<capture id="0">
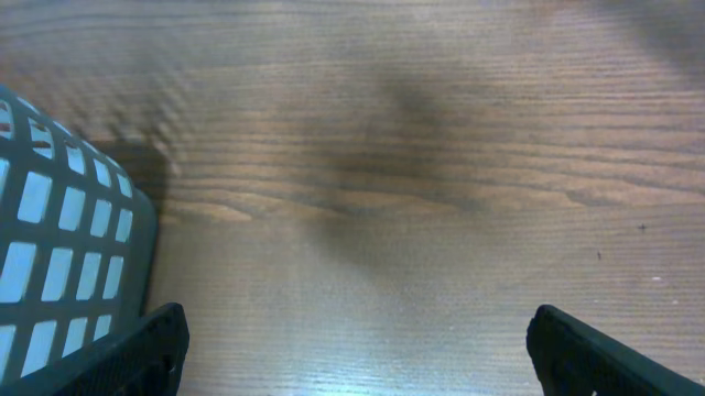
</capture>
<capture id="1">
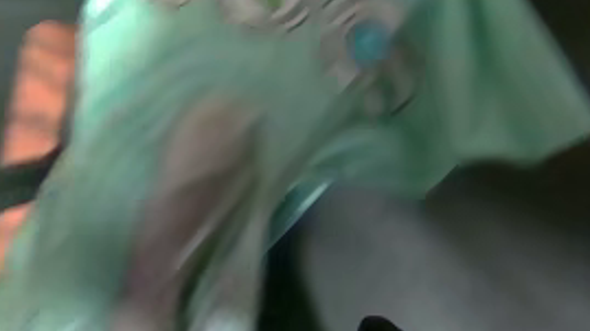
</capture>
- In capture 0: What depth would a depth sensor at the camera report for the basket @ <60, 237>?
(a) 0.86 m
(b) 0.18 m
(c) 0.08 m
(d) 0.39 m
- (b)
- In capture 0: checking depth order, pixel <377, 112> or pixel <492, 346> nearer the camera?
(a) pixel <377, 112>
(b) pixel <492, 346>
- (b)
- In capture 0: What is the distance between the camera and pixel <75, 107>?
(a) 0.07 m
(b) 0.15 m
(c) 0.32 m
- (c)
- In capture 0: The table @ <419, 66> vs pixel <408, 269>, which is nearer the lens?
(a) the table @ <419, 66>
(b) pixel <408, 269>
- (b)
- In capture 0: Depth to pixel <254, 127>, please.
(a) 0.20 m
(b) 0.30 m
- (b)
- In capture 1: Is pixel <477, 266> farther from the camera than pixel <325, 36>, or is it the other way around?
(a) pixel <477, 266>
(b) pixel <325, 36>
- (a)
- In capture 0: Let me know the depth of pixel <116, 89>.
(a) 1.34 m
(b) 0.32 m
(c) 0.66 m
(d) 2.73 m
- (b)
